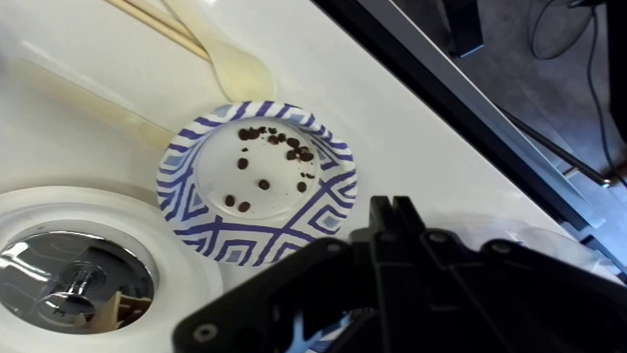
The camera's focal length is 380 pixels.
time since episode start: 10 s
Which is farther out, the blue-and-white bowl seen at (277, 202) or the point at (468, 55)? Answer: point at (468, 55)
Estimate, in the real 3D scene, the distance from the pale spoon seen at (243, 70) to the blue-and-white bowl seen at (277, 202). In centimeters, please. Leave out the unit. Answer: 12.1
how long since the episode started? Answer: It has been 10 s since the episode started.
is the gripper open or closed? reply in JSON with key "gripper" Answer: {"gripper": "closed"}
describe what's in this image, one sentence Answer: A wrist camera view of a black gripper over a white table with a patterned paper bowl holding small dark brown bits, a pale spoon, thin sticks and a round white object with a shiny metal center.
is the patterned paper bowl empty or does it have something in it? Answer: It isn't empty; it has a few small dark brown pieces in it.
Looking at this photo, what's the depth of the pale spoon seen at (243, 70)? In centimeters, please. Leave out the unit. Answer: 26.6
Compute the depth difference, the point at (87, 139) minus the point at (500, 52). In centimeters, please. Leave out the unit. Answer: -87.4
